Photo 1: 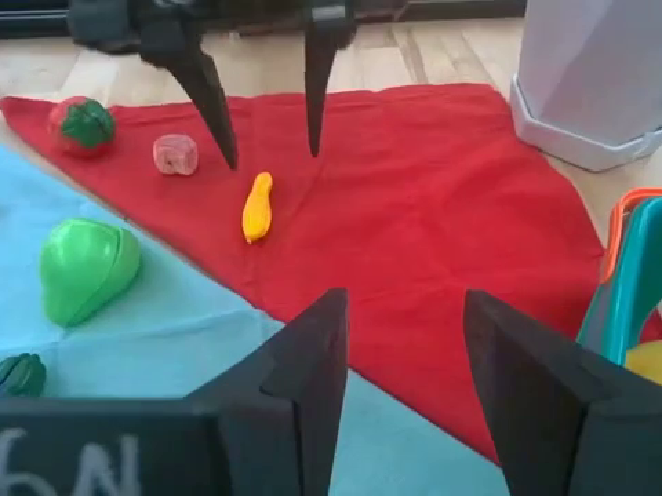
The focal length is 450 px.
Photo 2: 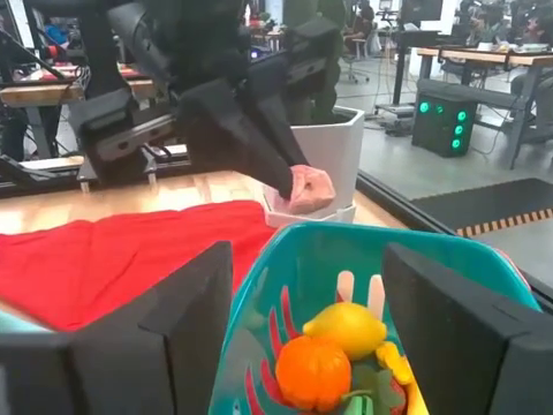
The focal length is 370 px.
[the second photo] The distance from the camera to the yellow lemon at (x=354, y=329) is 28 cm.
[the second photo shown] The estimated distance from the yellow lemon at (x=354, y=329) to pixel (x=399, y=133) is 392 cm.
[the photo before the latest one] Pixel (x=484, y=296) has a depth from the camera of 10 cm.
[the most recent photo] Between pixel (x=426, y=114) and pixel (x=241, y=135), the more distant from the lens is pixel (x=426, y=114).
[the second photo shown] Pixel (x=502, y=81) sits 334 cm from the camera.
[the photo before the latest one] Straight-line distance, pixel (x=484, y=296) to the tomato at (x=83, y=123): 34 cm.
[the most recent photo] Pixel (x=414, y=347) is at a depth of 9 cm.
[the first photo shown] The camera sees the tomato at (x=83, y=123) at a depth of 34 cm.
